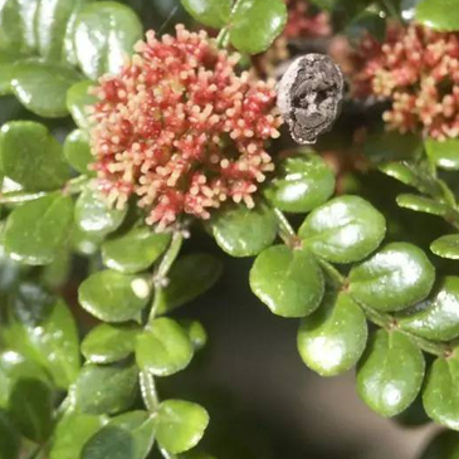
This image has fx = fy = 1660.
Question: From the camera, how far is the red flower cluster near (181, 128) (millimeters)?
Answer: The depth is 161 mm.

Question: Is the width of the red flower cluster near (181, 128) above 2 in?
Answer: no

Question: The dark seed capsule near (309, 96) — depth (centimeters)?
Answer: It's about 16.0 cm away.

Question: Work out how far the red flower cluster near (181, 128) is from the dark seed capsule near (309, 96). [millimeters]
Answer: It comes to 13 mm.

